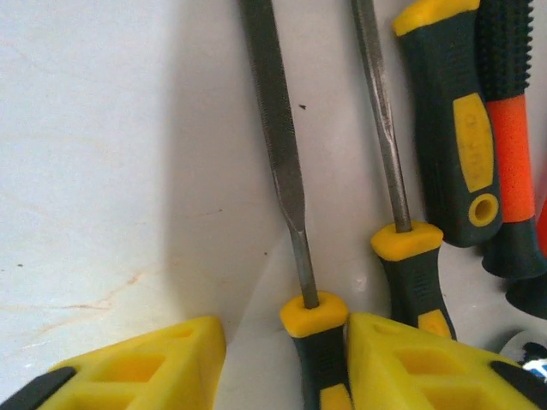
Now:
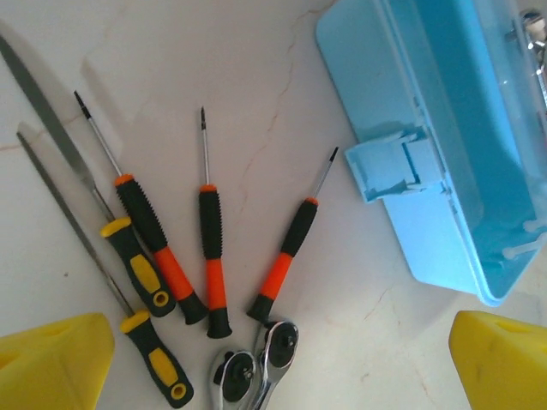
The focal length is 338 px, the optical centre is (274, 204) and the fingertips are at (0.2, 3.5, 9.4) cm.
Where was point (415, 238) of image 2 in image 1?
out of view
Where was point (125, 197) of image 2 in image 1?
out of view
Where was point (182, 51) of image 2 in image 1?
out of view
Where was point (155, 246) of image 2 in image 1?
[500, 88]
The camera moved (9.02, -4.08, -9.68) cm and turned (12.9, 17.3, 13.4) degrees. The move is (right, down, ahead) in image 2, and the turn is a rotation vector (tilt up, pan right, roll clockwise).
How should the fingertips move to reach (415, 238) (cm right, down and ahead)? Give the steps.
Match in image 1: out of view, so can't triangulate
Depth ≈ 28.0 cm
Right of the camera = (x − centre x) × depth ÷ focal length = (415 − 274) × 28.0 ÷ 338 = 11.7 cm
Down from the camera = (y − centre y) × depth ÷ focal length = (238 − 204) × 28.0 ÷ 338 = 2.8 cm
Offset = (right, down, depth) − fingertips = (11.7, 2.8, 28.0) − (0.2, 3.5, 9.4) = (11.5, -0.7, 18.6) cm
Would closing now pinch that exact spot? no
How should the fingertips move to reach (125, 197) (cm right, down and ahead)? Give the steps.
Match in image 1: out of view, so can't triangulate
Depth ≈ 18.6 cm
Right of the camera = (x − centre x) × depth ÷ focal length = (125 − 274) × 18.6 ÷ 338 = -8.2 cm
Down from the camera = (y − centre y) × depth ÷ focal length = (197 − 204) × 18.6 ÷ 338 = -0.4 cm
Offset = (right, down, depth) − fingertips = (-8.2, -0.4, 18.6) − (0.2, 3.5, 9.4) = (-8.4, -3.9, 9.2) cm
Would closing now pinch that exact spot? no
